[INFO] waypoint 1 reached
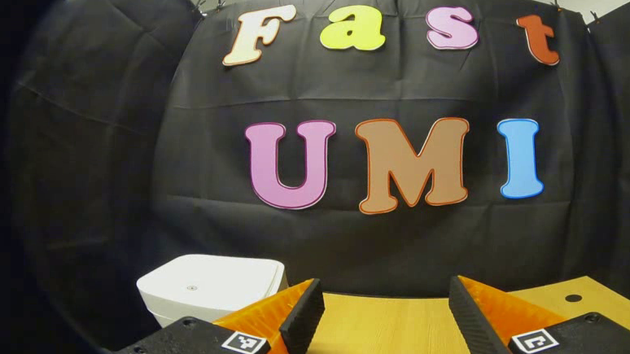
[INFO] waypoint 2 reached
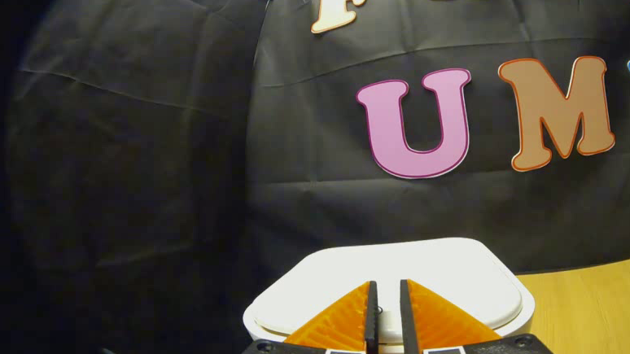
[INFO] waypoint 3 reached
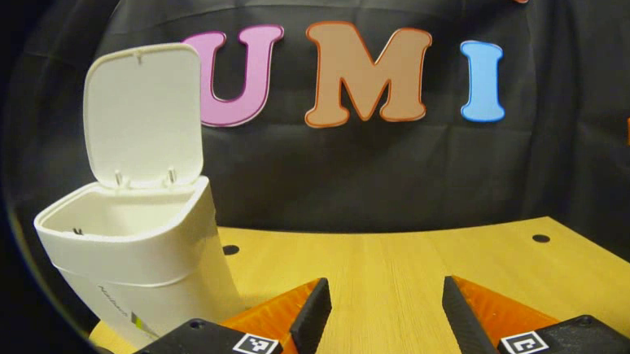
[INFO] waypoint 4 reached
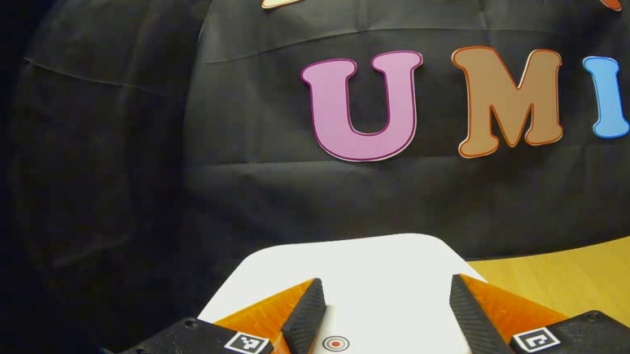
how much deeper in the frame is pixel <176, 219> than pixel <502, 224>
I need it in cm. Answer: 17.1
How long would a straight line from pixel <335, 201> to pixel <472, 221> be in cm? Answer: 37.2
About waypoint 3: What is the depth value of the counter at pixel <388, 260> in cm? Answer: 52.1
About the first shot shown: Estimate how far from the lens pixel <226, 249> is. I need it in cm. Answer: 87.2
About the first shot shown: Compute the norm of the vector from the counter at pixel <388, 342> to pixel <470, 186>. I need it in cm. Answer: 53.6
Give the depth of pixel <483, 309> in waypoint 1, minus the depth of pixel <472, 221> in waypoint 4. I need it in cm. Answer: -48.1
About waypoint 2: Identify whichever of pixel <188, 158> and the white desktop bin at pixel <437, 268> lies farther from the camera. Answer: pixel <188, 158>
